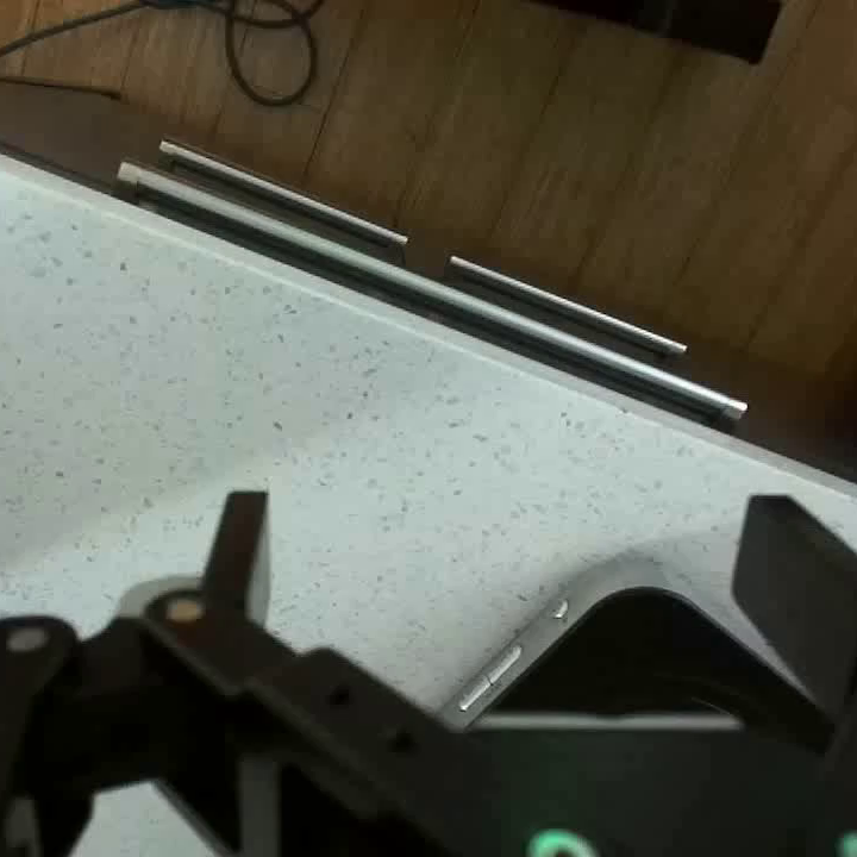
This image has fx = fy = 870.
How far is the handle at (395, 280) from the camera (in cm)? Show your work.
Real span ~ 32.4 cm
Edges: (119, 171), (741, 416)
Span in pixels = sqrt((741 - 119)**2 + (416 - 171)**2) = 669 px
Distance = focal length * real span / span in pixels = 870 * 32.4 / 669 = 42.1 cm
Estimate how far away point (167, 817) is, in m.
0.445
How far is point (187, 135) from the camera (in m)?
1.216
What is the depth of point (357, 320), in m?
0.358
